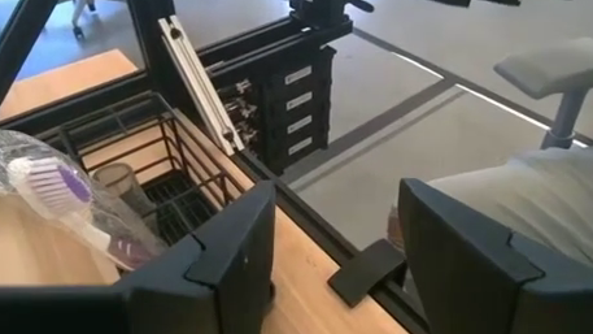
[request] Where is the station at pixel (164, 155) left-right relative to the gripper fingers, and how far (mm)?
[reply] left: 148 mm
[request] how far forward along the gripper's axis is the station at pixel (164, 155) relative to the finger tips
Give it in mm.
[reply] 279 mm
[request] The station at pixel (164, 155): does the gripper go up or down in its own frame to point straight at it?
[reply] down
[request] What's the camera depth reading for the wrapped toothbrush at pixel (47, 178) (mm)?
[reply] 131 mm
